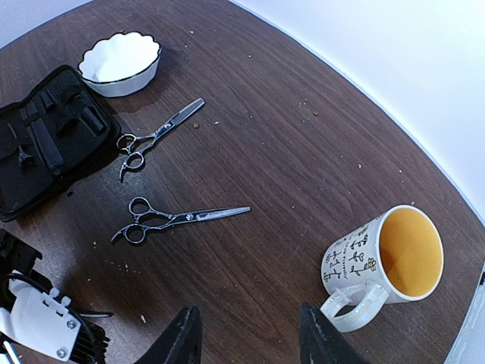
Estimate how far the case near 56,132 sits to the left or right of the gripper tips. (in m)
Close to 0.281 metres left.
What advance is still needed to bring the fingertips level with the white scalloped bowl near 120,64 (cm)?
Something like 36.5 centimetres.
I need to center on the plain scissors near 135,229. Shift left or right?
Hmm, left.
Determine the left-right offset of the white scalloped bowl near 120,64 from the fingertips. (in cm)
It comes to 22.3 centimetres left.
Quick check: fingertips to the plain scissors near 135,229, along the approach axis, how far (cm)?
Around 16.8 centimetres to go.
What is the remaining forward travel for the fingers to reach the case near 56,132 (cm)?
That'd be 24.1 centimetres.
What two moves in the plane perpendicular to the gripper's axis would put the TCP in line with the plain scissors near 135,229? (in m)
You'd move 0.132 metres left and 0.076 metres down.
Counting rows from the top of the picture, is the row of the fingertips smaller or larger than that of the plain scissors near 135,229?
The row number is larger for the fingertips.
